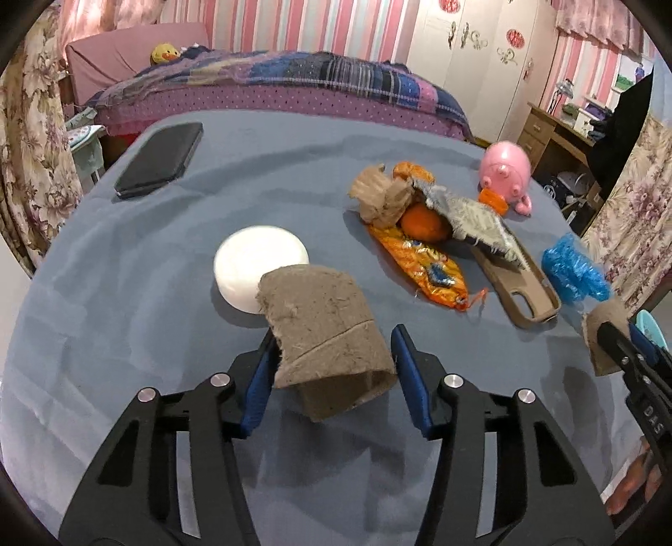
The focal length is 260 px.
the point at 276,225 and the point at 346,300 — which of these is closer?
the point at 346,300

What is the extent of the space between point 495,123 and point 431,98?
72.72 inches

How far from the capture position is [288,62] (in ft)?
3.024

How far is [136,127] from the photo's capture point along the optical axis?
93.4 centimetres

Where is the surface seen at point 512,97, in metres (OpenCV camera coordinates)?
(1.819, -1.747, 1.761)

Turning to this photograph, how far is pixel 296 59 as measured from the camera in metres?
0.949

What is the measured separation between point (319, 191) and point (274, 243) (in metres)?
0.092

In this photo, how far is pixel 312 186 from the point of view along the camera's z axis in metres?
0.233

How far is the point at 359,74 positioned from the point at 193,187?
1060 mm

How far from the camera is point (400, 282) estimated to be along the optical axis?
17.2 cm

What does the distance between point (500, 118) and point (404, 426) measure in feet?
9.853

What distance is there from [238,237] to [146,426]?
13.0cm

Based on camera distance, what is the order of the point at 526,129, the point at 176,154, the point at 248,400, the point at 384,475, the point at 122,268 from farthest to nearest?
1. the point at 526,129
2. the point at 176,154
3. the point at 122,268
4. the point at 384,475
5. the point at 248,400

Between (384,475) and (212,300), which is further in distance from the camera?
(212,300)

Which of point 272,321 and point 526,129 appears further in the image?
point 526,129

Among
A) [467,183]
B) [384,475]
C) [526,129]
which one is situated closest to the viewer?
[384,475]

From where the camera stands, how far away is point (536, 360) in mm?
141

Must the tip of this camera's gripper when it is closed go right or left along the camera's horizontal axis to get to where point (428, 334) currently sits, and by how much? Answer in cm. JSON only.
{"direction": "right", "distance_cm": 5.7}

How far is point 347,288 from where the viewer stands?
4.59 inches

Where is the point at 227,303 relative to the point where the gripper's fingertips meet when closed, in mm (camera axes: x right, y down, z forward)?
(-64, -13, 14)

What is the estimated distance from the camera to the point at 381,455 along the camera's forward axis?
0.100 m

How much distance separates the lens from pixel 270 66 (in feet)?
2.915

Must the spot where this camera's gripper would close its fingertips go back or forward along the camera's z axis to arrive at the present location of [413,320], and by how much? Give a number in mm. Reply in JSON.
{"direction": "forward", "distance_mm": 23}

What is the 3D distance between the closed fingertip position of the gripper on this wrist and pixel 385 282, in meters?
0.058

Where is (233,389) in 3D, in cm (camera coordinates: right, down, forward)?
(-3.2, 3.9, 7.1)

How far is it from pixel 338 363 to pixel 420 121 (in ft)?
3.864

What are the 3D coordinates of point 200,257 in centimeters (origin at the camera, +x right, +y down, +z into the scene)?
(-9.3, -0.7, 16.2)
